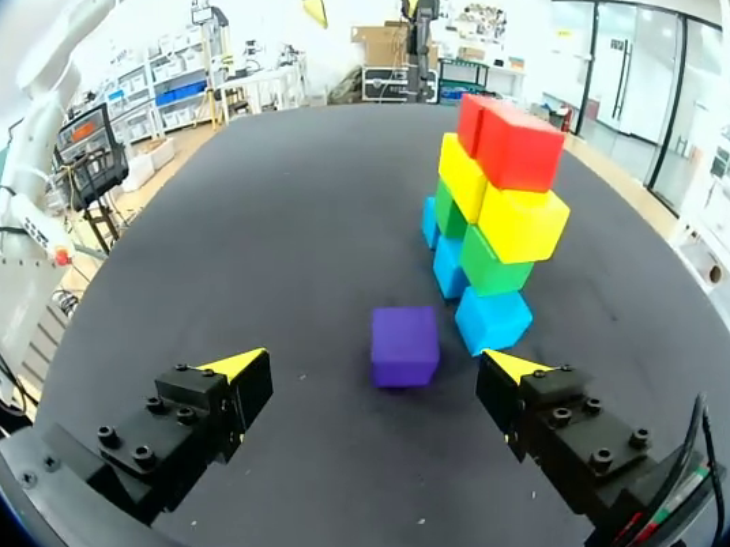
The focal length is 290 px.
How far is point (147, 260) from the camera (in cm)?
20.1
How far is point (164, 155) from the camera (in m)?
2.254
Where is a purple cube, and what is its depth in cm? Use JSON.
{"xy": [405, 351], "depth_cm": 12.2}
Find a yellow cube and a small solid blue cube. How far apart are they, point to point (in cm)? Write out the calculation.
Yellow cube: at (462, 174), depth ≈ 14.7 cm
Small solid blue cube: at (450, 275), depth ≈ 17.1 cm
Gap across the image ≈ 5.6 cm
Depth gap = 17.1 − 14.7 = 2.4 cm
Distance = √(gap across the image² + depth gap²) = √(5.6² + 2.4²) = 6.1 cm
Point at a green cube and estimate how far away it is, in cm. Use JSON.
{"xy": [492, 276], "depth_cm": 13.3}
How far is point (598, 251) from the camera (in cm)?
22.6
